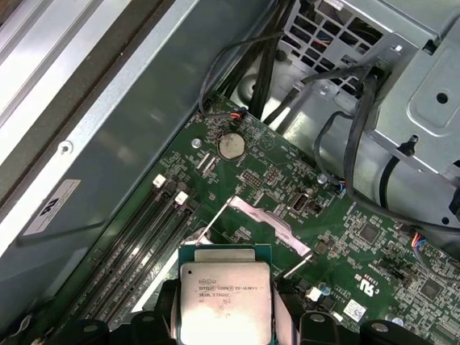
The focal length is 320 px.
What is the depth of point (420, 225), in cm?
22.7
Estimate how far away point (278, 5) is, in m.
0.252
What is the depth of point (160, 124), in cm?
20.4
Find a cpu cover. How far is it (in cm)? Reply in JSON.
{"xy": [270, 219], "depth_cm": 24.3}
